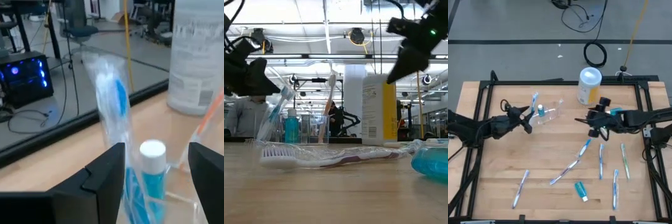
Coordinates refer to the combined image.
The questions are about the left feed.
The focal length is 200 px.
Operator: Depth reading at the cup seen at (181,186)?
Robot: ~24.3 cm
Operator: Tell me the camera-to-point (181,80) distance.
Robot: ~35.6 cm
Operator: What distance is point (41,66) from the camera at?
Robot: ~236.0 cm
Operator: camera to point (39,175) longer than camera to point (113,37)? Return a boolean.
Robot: false
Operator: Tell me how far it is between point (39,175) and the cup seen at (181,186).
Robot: ~18.7 cm
